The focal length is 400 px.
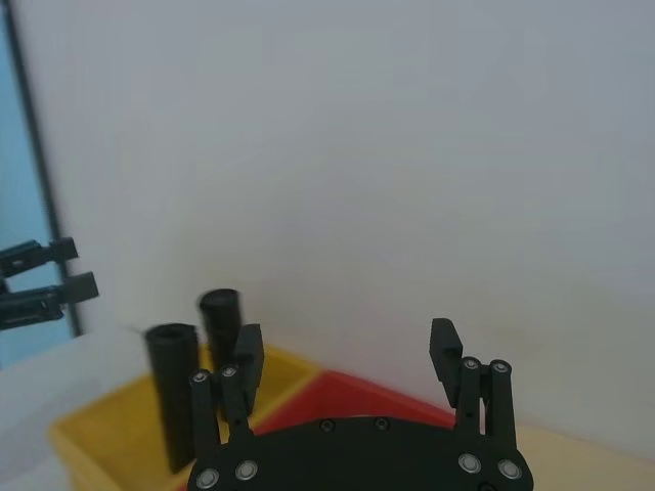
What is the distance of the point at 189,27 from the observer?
497 mm

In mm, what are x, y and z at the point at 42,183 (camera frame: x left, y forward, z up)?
(595, 825, 128)

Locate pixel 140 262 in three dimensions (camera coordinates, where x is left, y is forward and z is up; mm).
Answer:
(324, 686, -29)

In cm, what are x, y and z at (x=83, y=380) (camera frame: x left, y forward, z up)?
(36.1, 58.4, -19.8)

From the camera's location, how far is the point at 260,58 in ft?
1.470

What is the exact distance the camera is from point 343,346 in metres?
0.480

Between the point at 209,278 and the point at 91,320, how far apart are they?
0.437 metres

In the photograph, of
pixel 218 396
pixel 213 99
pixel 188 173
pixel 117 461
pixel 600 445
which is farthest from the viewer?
pixel 188 173

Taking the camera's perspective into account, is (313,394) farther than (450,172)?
Yes

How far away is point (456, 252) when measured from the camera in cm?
37.7

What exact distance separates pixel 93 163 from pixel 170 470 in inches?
21.09

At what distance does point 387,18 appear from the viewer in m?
0.361

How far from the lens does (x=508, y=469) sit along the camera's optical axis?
3.87 inches

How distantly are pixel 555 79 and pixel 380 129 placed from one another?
0.151 m

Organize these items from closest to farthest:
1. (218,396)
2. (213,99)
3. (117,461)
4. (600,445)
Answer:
(218,396) → (600,445) → (117,461) → (213,99)

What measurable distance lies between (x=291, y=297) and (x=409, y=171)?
0.226 metres

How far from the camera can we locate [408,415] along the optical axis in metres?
0.417

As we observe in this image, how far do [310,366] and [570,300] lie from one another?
0.292 m

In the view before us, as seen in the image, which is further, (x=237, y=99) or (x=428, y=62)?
(x=237, y=99)

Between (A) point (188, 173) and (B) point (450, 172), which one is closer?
(B) point (450, 172)

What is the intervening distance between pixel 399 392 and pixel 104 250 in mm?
601

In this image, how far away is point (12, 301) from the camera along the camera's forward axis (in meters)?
0.250

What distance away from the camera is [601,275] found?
0.314 m
